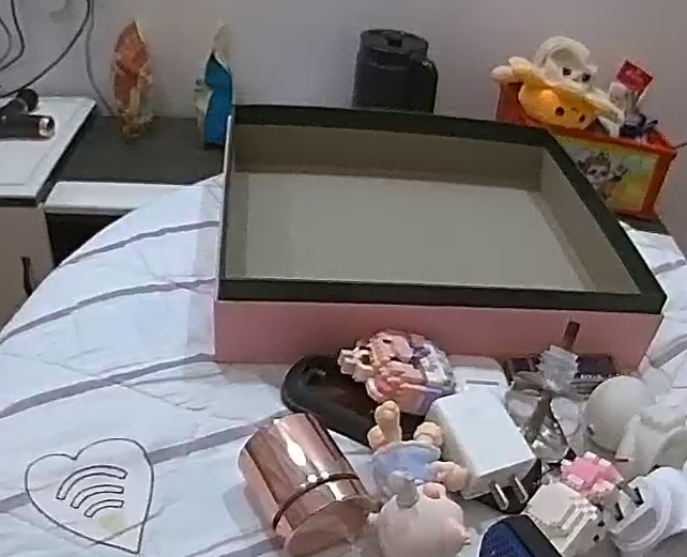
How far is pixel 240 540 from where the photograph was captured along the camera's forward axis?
28.7 cm

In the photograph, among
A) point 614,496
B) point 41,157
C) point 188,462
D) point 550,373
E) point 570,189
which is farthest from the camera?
point 41,157

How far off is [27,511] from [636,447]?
12.48 inches

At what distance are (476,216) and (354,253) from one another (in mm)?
125

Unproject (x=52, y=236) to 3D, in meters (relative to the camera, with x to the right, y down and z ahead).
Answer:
(-0.506, -0.080, 1.080)

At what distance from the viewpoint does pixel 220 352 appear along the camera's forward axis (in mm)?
373

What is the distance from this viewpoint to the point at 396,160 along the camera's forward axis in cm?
56.6

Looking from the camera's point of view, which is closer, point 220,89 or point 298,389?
point 298,389

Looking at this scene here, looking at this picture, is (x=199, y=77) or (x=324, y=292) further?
(x=199, y=77)

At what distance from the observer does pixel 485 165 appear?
57.7cm

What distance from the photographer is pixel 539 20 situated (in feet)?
4.094

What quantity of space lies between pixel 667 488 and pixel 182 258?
0.338 metres

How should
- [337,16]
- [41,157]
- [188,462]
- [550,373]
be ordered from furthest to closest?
[337,16], [41,157], [550,373], [188,462]

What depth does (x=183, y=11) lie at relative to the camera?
1207mm

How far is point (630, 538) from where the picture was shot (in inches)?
11.00

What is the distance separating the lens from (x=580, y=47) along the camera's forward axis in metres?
1.083

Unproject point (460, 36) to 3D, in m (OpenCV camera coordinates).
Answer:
(0.253, -0.487, 1.268)

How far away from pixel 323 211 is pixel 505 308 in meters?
0.188

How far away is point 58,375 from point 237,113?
275 millimetres

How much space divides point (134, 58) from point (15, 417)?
99.6cm

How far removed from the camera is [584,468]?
1.010 ft

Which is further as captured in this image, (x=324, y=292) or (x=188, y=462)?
(x=324, y=292)

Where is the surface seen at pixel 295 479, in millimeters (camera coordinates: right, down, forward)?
(-19, 88, 279)
